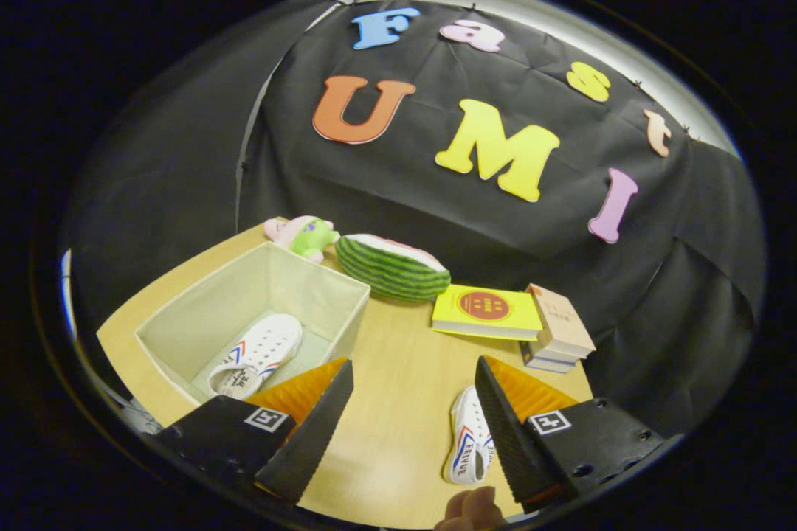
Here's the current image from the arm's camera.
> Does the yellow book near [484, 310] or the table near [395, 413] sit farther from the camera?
yellow book
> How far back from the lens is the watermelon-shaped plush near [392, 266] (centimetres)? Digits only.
51.3
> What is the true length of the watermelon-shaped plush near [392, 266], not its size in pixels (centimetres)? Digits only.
28.8
